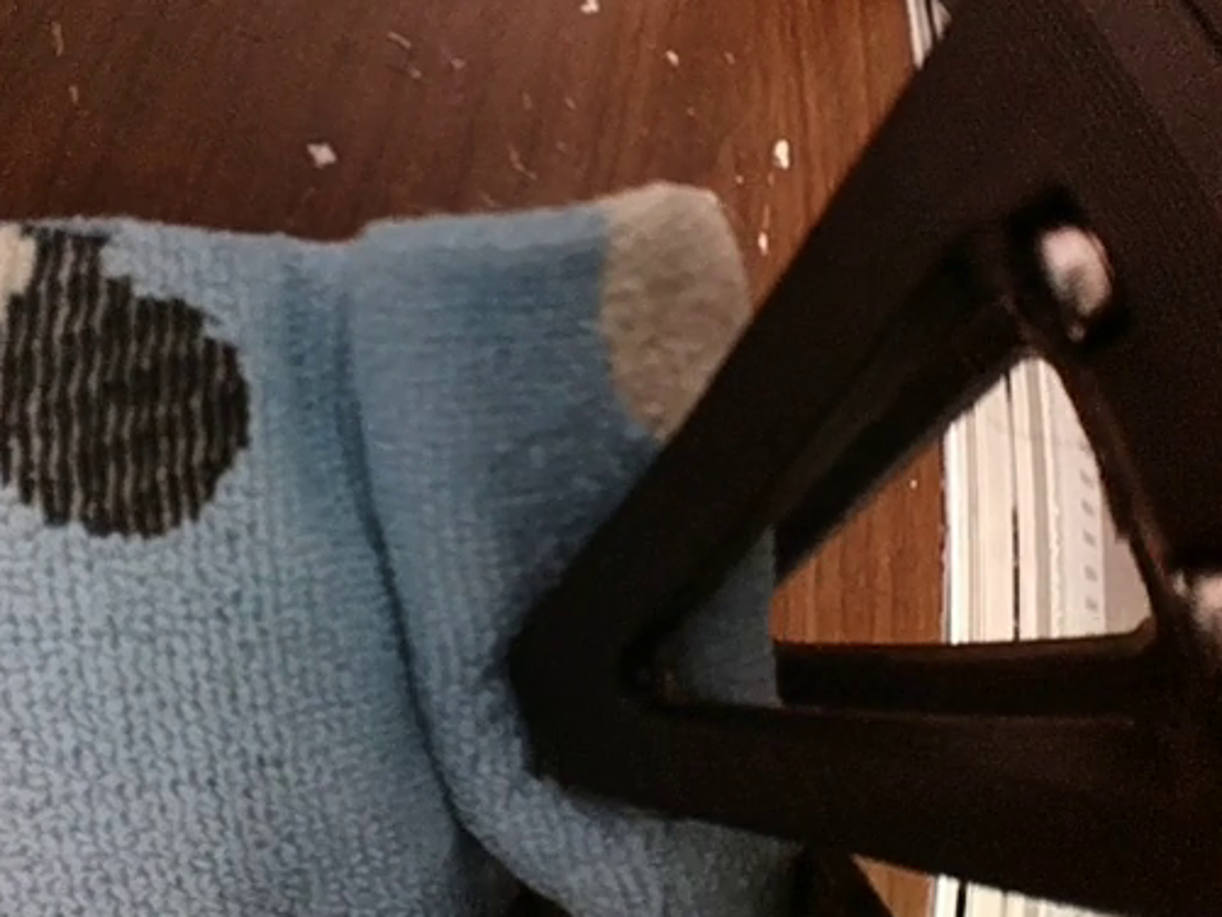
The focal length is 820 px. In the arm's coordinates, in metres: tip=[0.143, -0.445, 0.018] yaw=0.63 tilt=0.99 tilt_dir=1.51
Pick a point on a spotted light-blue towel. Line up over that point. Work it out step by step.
Spotted light-blue towel: at (235, 501)
Going straight down, the gripper lands at: (695, 872)
Offset right in the image ≈ -0.058 m
Offset up in the image ≈ 0.038 m
Image right, in the arm's axes = (cos(yaw), sin(yaw)) = (cos(0.63), sin(0.63)) = (0.808, 0.589)
Image up, in the arm's axes = (-sin(yaw), cos(yaw)) = (-0.589, 0.808)
Move = offset right × image right + offset up × image up = -0.058 × (0.808, 0.589) + 0.038 × (-0.589, 0.808) = (-0.069, -0.003) m
Target = tip + move = (0.143, -0.445) + (-0.069, -0.003) = (0.074, -0.448) m
Length of the move = √((-0.069)² + (-0.003)²) = 0.069 m
Lined up before moving (within 0.02 m)? 0.069 ≥ 0.02, so no
